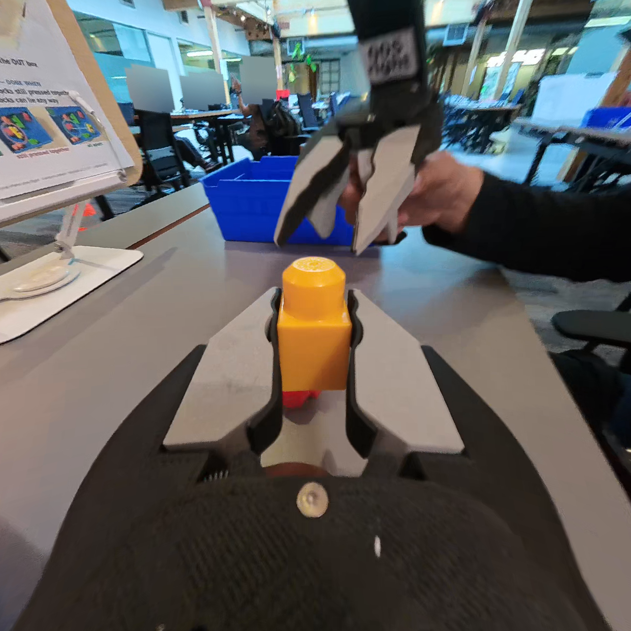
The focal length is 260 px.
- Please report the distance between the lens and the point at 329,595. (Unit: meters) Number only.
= 0.039
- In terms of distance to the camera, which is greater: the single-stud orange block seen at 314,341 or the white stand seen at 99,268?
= white stand
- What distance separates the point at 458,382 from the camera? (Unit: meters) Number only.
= 0.079
